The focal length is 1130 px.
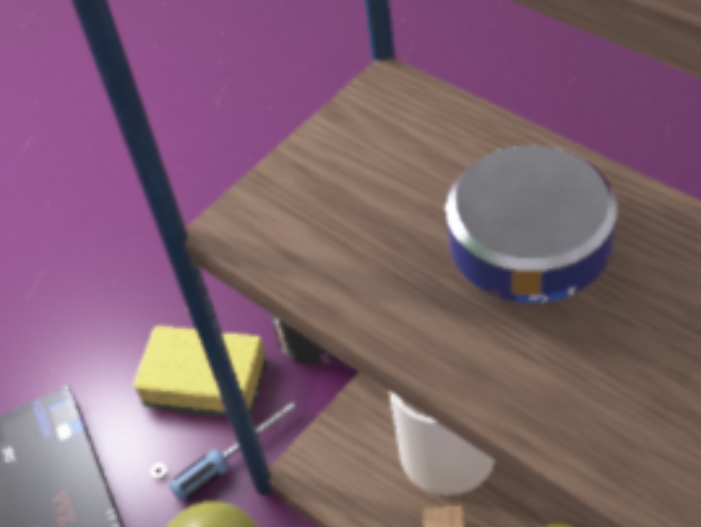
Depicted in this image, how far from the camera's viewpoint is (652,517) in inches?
19.47

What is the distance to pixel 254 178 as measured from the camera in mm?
651

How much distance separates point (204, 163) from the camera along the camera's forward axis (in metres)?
1.081

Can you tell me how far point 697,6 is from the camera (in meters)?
0.285

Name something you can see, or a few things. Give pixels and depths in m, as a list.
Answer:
- can [532,223]: 0.561 m
